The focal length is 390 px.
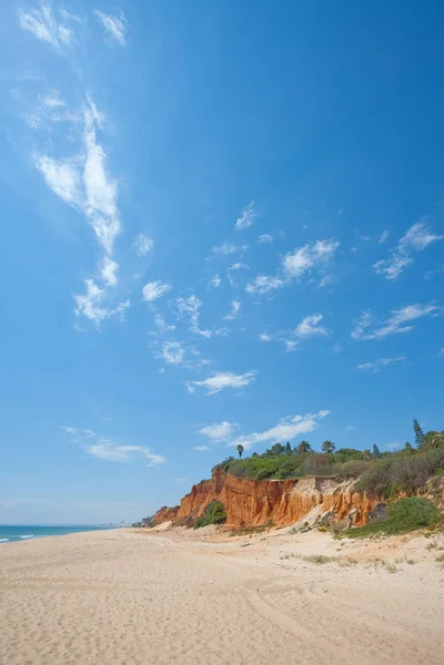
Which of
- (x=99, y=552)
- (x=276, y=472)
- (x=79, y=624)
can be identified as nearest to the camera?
(x=79, y=624)

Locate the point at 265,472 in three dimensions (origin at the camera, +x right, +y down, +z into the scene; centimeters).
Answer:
(599, 1919, 5275)

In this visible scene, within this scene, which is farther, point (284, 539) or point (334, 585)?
point (284, 539)

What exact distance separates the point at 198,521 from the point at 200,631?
172 ft

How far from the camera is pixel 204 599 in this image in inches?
493

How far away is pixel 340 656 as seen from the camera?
751cm

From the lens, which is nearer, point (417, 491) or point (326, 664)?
point (326, 664)

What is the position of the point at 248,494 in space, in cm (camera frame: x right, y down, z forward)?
(334, 2079, 4934)

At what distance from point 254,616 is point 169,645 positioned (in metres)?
3.14

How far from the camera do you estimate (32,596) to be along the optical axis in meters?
12.7

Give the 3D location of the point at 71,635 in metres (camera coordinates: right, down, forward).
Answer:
(-3.40, 6.87, 8.73)

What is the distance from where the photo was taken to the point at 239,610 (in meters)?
11.1

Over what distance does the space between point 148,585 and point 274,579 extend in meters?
5.01

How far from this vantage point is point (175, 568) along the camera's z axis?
65.1 ft

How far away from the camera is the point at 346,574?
50.5ft

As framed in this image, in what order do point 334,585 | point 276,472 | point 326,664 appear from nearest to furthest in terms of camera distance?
1. point 326,664
2. point 334,585
3. point 276,472

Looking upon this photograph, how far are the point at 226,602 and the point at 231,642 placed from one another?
3992 mm

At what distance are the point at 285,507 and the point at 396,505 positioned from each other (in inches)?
827

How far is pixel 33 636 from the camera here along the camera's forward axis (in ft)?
28.3

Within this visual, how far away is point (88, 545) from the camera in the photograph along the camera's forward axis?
35344 millimetres

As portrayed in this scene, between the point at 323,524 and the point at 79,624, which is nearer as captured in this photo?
the point at 79,624

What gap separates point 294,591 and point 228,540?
1088 inches

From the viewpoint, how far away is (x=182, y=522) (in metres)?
72.4
